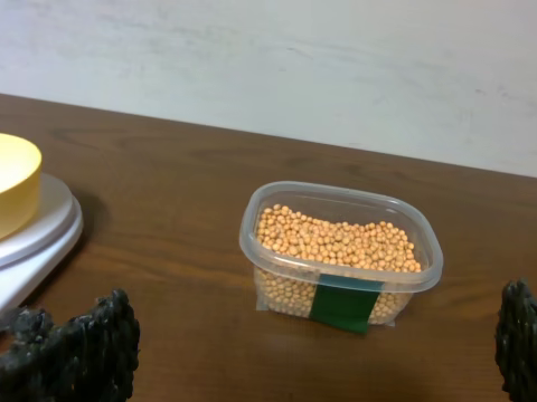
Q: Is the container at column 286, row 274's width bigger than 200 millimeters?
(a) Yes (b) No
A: b
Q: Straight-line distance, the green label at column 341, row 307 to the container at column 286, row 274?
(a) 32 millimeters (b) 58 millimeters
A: b
